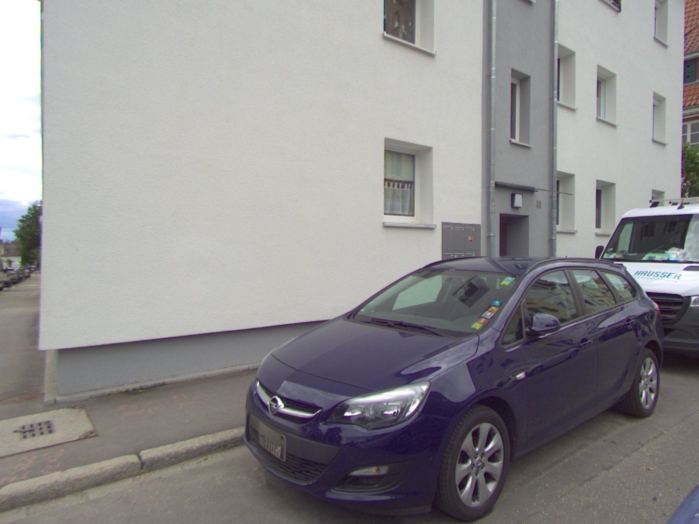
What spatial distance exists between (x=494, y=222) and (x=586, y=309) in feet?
15.6

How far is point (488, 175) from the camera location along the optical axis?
27.7ft

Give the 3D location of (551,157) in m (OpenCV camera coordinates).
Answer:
(4.31, -2.15, 9.77)

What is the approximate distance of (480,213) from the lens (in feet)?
27.4

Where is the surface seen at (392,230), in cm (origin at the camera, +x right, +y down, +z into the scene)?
(68, -46, 704)

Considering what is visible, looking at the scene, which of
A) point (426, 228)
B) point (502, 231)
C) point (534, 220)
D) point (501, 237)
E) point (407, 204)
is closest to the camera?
point (426, 228)

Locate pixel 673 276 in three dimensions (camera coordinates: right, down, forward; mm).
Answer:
(4237, 185, 6027)

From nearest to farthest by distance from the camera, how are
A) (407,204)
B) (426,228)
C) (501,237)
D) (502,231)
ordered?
(426,228) → (407,204) → (501,237) → (502,231)

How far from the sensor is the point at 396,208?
763 centimetres

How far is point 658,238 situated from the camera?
26.4ft

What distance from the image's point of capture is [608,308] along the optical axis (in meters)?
3.97

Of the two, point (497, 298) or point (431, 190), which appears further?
point (431, 190)

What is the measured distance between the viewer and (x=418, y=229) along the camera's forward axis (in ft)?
24.2

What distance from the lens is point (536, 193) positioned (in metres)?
9.47

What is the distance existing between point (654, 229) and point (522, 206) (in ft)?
7.35

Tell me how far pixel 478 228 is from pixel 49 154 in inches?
257

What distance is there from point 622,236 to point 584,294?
483cm

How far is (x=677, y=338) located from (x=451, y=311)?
126 inches

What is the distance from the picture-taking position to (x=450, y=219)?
25.8ft

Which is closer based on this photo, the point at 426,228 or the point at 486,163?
the point at 426,228

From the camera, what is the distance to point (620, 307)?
412 centimetres

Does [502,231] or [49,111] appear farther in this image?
[502,231]

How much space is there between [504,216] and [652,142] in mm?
6832
